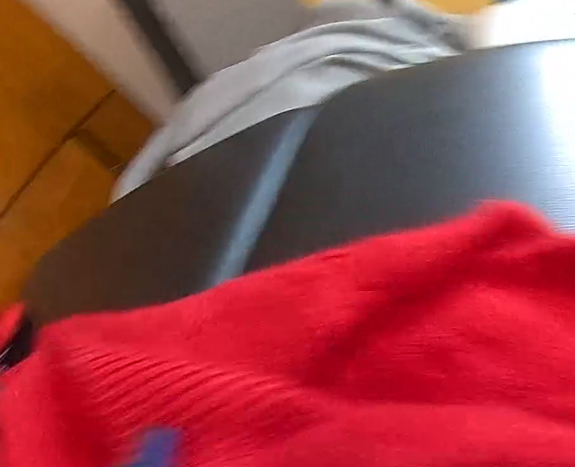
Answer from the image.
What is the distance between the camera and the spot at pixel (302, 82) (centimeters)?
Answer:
Around 67.2 cm
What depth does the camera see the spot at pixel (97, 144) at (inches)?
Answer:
Around 48.7 in
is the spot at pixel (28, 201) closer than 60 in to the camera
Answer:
Yes
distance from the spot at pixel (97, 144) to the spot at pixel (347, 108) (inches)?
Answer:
Around 44.3 in
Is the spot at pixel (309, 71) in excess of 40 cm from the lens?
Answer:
Yes
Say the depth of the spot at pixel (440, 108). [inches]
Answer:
Around 11.4 in
